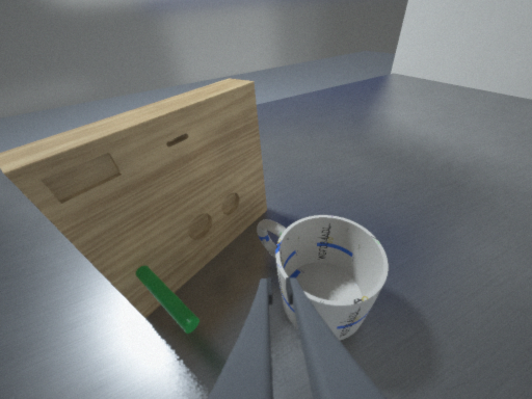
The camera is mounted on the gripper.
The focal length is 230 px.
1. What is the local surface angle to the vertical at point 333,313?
Roughly 1 deg.
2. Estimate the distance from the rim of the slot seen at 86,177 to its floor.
Roughly 5 millimetres.
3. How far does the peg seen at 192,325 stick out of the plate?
Roughly 69 millimetres.
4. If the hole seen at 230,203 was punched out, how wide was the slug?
Roughly 26 millimetres.
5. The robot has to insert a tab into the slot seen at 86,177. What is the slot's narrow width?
Roughly 16 millimetres.
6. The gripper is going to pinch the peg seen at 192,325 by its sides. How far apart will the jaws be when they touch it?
Roughly 11 millimetres.
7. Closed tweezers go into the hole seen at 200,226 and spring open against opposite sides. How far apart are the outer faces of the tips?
Roughly 28 millimetres.
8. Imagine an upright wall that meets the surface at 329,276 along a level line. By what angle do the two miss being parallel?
Roughly 90 deg.
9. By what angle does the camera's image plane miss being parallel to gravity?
Roughly 40 deg.
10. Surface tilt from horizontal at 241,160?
Roughly 90 deg.
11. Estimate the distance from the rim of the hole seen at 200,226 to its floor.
Roughly 7 millimetres.
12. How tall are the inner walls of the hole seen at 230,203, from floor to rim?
Roughly 6 millimetres.
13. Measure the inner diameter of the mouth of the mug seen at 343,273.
Roughly 74 millimetres.
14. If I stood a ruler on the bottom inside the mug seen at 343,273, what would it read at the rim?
Roughly 63 millimetres.
